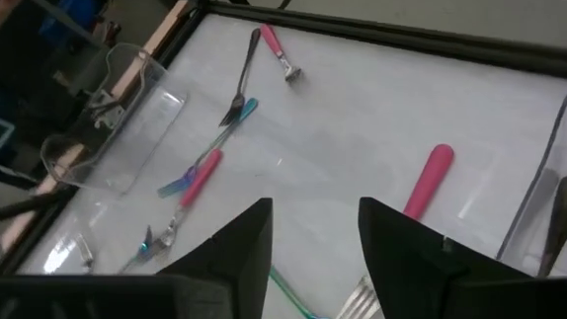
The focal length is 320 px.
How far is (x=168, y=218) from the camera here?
1.569ft

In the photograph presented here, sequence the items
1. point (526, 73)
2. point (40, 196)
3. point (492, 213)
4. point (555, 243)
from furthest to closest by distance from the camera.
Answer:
point (40, 196)
point (526, 73)
point (492, 213)
point (555, 243)

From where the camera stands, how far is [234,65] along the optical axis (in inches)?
21.99

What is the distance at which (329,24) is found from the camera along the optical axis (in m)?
0.452

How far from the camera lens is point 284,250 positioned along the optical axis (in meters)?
0.354

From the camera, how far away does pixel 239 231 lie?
7.7 centimetres

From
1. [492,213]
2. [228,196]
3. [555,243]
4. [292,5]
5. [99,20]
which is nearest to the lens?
[555,243]

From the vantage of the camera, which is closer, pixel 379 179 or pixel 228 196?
pixel 379 179

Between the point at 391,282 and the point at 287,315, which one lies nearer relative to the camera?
the point at 391,282

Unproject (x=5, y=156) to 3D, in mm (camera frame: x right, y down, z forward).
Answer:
(-2044, -22, 2318)

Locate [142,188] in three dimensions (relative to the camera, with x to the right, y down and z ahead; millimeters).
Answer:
(-243, 49, 549)

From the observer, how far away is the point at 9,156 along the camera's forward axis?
2.334m

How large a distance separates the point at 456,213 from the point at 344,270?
11.5 cm

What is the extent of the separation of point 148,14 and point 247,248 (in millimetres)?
3849

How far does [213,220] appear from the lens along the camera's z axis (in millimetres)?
430

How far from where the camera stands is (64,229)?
2.072 feet

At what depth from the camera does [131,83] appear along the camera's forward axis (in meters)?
0.722

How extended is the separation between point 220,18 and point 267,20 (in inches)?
6.16

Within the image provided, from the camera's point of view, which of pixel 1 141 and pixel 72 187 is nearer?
pixel 72 187

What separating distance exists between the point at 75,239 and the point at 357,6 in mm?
1692

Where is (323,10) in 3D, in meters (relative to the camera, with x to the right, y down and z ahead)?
(0.235, -0.881, 1.864)

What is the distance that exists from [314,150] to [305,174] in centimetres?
3.1

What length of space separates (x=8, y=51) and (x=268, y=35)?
396 mm
